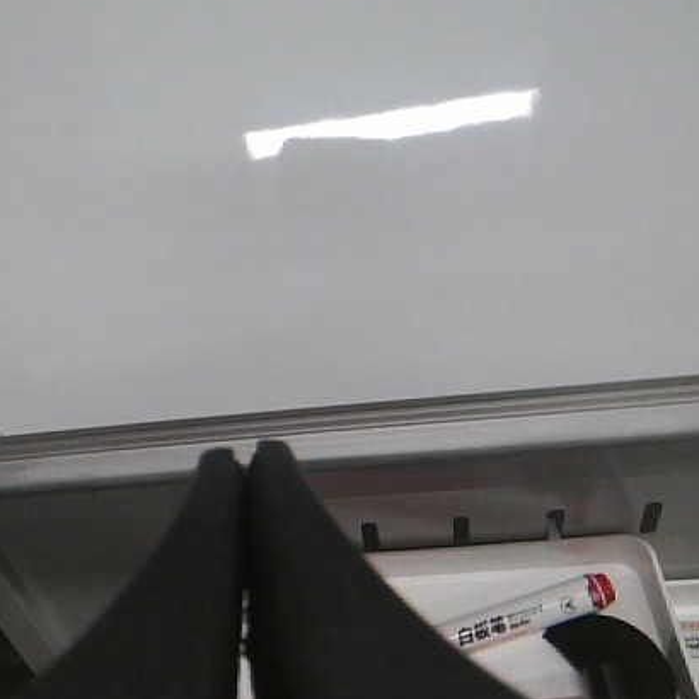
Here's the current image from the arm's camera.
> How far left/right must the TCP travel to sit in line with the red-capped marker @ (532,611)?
13.0 cm right
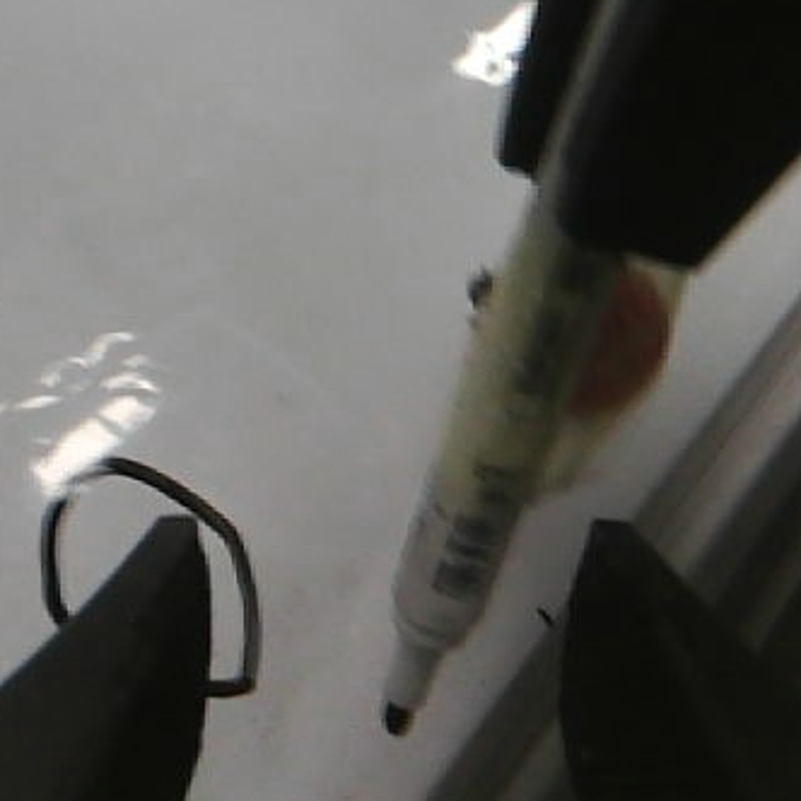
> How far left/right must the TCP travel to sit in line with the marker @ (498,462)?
1.6 cm right
